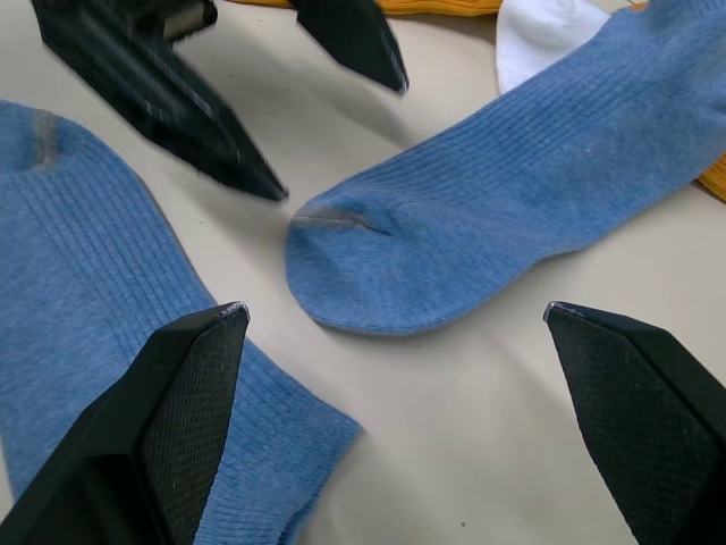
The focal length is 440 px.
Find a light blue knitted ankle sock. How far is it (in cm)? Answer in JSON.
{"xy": [420, 237], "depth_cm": 16.9}
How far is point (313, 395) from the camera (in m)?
0.145
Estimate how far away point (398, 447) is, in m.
0.144
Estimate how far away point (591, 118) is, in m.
0.185
